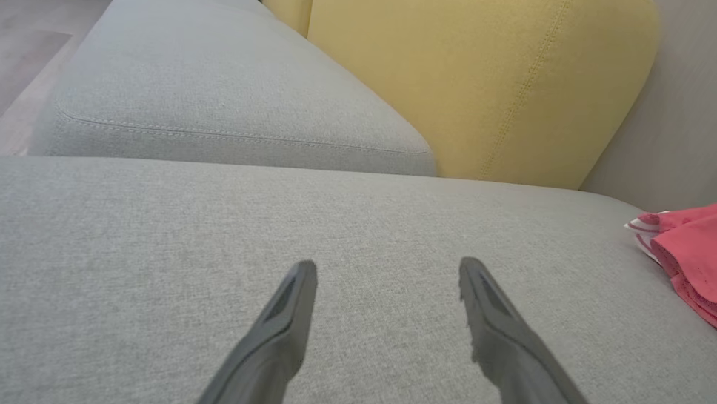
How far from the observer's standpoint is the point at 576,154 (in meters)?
0.656

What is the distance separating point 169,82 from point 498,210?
0.440 m

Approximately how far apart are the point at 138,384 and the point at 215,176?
190mm

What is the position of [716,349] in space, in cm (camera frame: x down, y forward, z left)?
(11.1, 23.7, -27.3)

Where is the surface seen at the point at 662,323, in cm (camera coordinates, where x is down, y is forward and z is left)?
(9.1, 24.4, -23.0)

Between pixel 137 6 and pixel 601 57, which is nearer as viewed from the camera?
pixel 601 57

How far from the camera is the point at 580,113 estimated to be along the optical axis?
0.598 meters

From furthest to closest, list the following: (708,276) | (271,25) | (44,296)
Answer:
(271,25) → (708,276) → (44,296)

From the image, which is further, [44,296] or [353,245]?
[353,245]

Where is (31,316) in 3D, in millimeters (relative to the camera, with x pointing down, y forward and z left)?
(46, 145, 132)

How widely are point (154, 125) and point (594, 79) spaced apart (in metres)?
0.634

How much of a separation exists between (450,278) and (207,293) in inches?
5.61

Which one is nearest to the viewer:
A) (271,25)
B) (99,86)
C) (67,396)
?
(67,396)

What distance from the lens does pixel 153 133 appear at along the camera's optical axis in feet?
1.420

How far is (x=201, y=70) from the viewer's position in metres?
0.553

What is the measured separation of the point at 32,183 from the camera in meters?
0.234

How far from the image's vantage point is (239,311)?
170mm

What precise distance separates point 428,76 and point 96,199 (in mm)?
639

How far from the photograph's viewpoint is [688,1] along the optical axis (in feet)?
1.920

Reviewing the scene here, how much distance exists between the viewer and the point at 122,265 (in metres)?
0.181

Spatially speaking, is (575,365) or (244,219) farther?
(244,219)

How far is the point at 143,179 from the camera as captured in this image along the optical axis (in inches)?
10.45

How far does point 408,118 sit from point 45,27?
200.5 cm
